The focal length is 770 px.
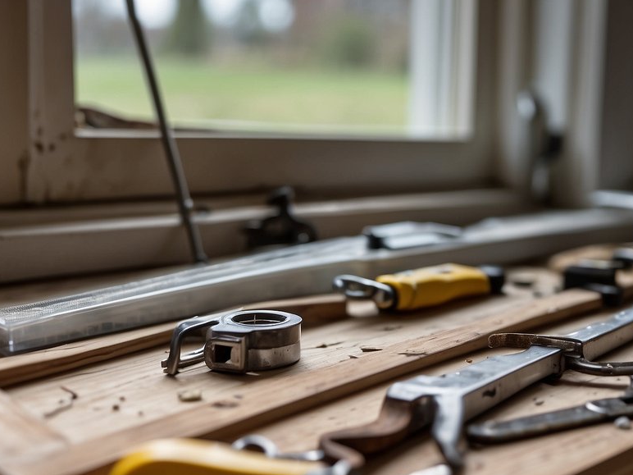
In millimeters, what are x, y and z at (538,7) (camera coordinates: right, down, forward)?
(399, -413, 1364)

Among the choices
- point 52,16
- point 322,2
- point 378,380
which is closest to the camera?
point 378,380

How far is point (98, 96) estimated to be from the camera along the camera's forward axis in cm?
106

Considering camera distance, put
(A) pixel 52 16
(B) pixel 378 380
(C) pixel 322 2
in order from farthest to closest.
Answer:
(C) pixel 322 2 → (A) pixel 52 16 → (B) pixel 378 380

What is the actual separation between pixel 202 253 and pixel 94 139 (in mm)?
188

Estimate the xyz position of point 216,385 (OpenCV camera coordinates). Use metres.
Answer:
(-0.07, 0.11, 0.56)

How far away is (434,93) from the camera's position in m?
1.39

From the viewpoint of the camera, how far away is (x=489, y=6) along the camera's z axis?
136 cm

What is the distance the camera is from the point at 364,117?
1.34 m

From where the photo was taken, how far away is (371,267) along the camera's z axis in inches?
34.2

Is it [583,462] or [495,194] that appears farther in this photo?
[495,194]

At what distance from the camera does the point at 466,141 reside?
4.43 feet

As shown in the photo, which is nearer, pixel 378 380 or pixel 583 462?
pixel 583 462

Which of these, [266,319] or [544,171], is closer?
[266,319]

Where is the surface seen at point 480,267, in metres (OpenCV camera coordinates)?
(0.20, 0.04, 0.92)

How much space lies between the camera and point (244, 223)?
994 millimetres

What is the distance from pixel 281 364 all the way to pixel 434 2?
3.16ft

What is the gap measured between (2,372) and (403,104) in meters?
0.97

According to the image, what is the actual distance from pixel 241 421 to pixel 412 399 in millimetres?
106

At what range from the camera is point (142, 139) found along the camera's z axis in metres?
0.97

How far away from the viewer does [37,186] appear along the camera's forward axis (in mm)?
914

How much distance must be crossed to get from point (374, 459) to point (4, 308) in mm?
399

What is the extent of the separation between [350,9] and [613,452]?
992 millimetres
